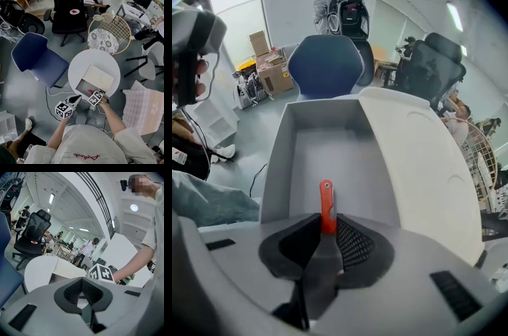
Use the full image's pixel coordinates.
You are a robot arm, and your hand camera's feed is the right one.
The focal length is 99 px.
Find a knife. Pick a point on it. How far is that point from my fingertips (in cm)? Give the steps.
Where the fingertips would meet: at (324, 212), depth: about 10.7 cm
Knife: at (327, 204), depth: about 11.0 cm
Forward = object depth - fingertip depth = 11.0 - 10.7 = 0.3 cm
Right of the fingertips: about 0.3 cm
Down from the fingertips: about -0.9 cm
Total distance = sqrt(forward^2 + right^2 + down^2) = sqrt(0.3^2 + 0.3^2 + (-0.9)^2) = 1.0 cm
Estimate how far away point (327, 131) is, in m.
0.163
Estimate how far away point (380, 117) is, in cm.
9.9
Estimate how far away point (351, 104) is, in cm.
12.8
